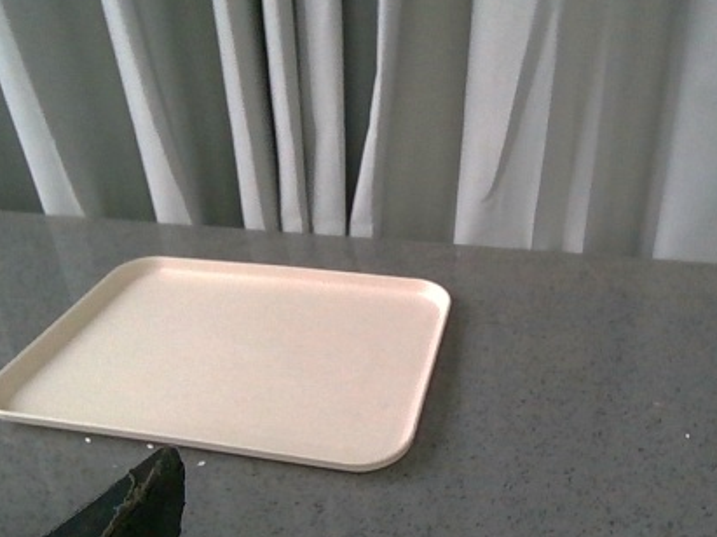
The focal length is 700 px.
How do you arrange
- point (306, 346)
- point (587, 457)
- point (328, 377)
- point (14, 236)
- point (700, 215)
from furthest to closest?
point (14, 236) → point (700, 215) → point (306, 346) → point (328, 377) → point (587, 457)

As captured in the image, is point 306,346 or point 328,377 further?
point 306,346

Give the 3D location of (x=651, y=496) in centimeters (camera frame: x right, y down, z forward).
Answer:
(17.4, 13.5, 39.0)

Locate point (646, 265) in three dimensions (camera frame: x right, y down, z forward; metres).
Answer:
(0.272, -0.003, 0.638)

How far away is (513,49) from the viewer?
0.56m

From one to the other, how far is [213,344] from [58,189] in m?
0.34

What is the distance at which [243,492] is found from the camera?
0.41m

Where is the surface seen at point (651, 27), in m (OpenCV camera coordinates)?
(0.238, -0.196, 0.557)

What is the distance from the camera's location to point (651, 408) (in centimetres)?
45.9

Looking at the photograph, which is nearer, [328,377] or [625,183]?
[328,377]

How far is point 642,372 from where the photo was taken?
1.623 ft

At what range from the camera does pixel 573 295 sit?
0.59 metres

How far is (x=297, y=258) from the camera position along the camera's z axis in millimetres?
676

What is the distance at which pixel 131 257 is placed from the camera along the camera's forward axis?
696mm

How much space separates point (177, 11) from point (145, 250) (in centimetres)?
22.8

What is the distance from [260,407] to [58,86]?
442mm

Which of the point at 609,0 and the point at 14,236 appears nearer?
the point at 609,0

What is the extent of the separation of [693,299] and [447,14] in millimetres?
324

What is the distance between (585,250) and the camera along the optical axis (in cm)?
65.6

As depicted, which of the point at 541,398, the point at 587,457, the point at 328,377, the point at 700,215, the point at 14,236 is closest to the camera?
the point at 587,457

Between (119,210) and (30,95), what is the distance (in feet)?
0.48

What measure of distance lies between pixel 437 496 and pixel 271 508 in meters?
0.10

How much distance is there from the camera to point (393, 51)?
60.0cm
